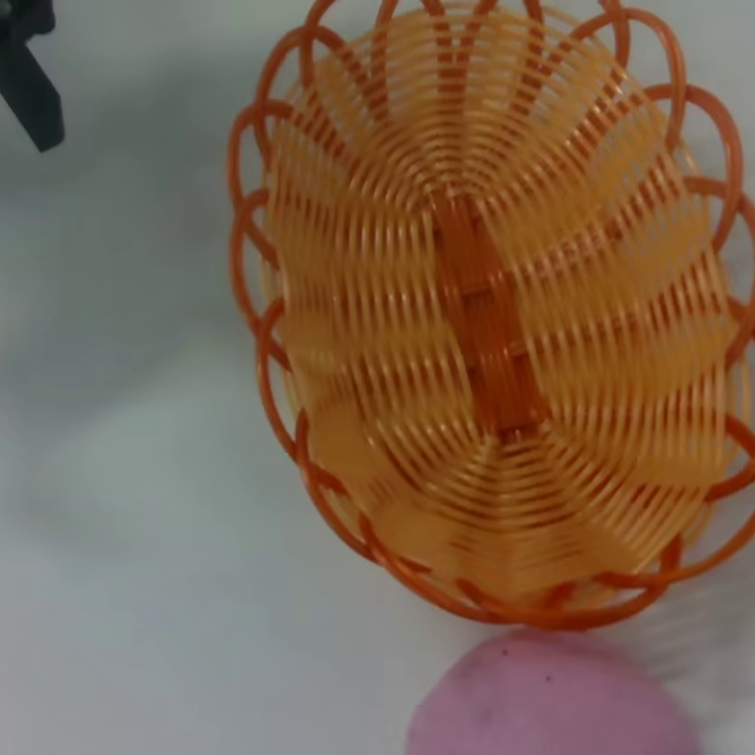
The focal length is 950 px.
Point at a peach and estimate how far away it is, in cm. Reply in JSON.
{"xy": [551, 699], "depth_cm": 18.8}
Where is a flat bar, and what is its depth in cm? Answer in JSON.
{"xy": [488, 315], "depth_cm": 25.9}
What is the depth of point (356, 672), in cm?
23.7
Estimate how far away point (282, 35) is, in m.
0.309
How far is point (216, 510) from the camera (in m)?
0.255
